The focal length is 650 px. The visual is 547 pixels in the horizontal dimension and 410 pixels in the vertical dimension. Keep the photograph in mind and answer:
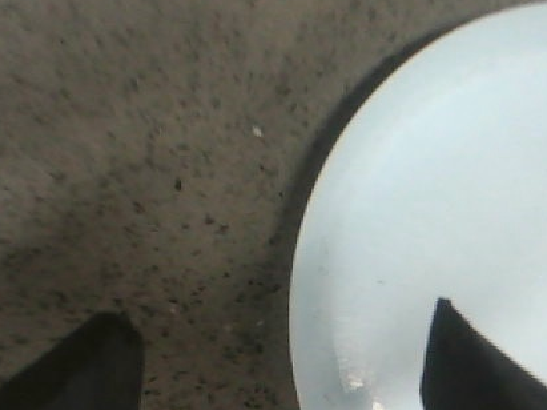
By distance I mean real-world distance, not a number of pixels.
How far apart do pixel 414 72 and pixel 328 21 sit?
3.4 centimetres

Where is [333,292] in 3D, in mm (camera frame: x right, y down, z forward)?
(16, 24, 176)

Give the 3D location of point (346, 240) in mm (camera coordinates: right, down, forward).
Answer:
(20, 10, 179)

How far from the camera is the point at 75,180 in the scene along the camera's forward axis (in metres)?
0.181

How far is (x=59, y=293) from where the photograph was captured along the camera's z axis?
0.177 meters

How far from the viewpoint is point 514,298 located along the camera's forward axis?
192 millimetres

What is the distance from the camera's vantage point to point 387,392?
18.1 cm

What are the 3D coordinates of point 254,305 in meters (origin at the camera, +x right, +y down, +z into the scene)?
(-0.005, 0.028, 0.183)

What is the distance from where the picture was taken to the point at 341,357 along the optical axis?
0.579ft

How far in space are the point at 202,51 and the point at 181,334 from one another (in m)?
0.081

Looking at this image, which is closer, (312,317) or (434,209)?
(312,317)

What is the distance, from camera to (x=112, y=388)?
10.3 centimetres

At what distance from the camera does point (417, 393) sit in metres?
0.183

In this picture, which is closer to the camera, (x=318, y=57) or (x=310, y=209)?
(x=310, y=209)

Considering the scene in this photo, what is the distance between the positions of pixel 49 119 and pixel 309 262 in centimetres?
8.2

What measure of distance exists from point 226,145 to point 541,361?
0.111 meters

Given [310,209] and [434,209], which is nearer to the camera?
[310,209]

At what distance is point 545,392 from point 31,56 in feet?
0.510

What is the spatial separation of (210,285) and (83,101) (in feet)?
0.204

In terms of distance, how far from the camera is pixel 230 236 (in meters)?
0.185

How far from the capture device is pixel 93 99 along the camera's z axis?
18.4cm
